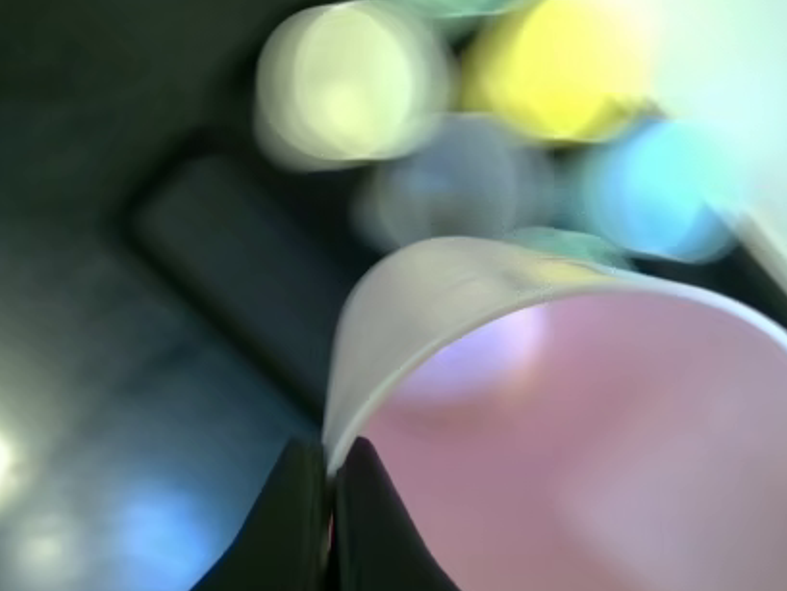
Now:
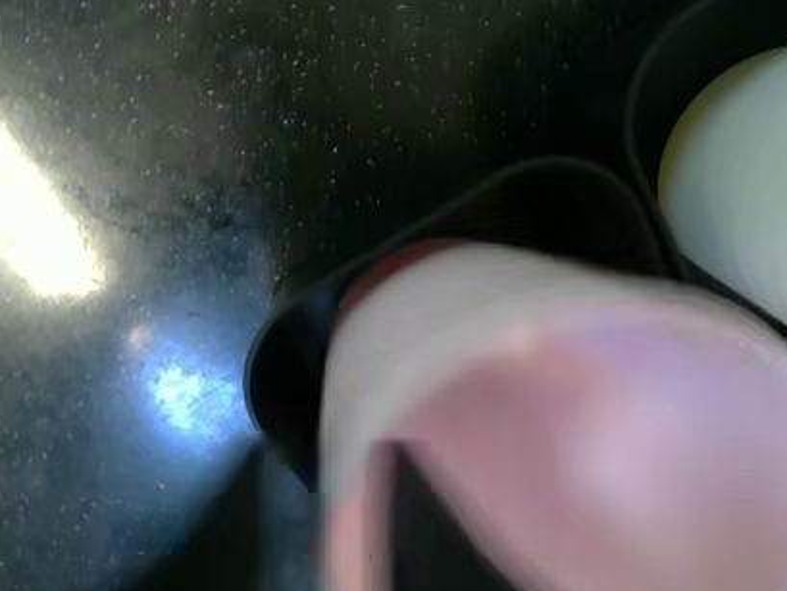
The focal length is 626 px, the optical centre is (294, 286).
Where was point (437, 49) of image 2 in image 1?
[181, 110]
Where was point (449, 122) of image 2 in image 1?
[196, 140]
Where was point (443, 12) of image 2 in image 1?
[180, 95]
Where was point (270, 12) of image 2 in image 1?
[103, 108]
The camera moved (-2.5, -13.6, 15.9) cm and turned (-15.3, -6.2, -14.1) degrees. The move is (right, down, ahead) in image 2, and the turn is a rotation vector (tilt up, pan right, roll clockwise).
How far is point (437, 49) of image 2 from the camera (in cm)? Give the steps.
In image 1: (181, 110)
Lens distortion: small
Without the rotation = (181, 110) rotated by (15.3, 6.2, 14.1) degrees = (313, -103)
Shift in y = -103 - 49 = -152 px
Pixels from centre = -103 - 286 = -389 px
Depth = (focal length × move down - pixels from centre × move ahead) / shift = (626 × (-13.6) - (-389) × 15.9) / (-152) = (-8513.6 - (-6185.1)) / (-152) = -2328.5 / (-152) = 15.3 cm
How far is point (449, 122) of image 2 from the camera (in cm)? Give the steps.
In image 1: (196, 140)
Lens distortion: small
Without the rotation = (196, 140) rotated by (15.3, 6.2, 14.1) degrees = (322, -63)
Shift in y = -63 - 122 = -185 px
Pixels from centre = -63 - 286 = -349 px
Depth = (focal length × move down - pixels from centre × move ahead) / shift = (626 × (-13.6) - (-349) × 15.9) / (-185) = (-8513.6 - (-5549.1)) / (-185) = -2964.5 / (-185) = 16.0 cm
